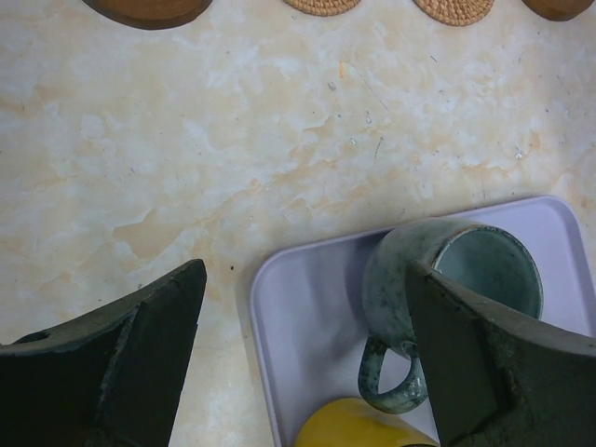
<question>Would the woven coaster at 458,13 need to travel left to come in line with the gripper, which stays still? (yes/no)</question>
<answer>Yes</answer>
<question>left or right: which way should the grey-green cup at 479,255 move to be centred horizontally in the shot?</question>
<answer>left</answer>
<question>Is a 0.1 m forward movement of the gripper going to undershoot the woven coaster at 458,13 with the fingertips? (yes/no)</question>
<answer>Yes</answer>
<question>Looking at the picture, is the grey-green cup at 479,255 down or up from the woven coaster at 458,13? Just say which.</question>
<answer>down</answer>
